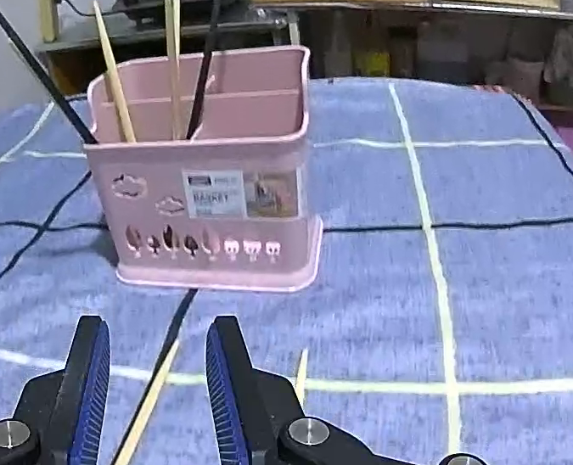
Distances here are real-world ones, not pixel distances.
Question: I'd like to know the distance between pixel column 187, row 415 and pixel column 26, row 198.
Answer: 0.329 meters

Question: what is distance between pixel column 118, row 185 and pixel column 289, row 180
Answer: 0.114 meters

Question: How far does the camera sit from pixel column 250, row 305?
Answer: 0.340 meters

Question: If I drew a straight line from pixel column 65, row 60 to pixel column 42, row 289, how long would it be?
Answer: 1.289 meters

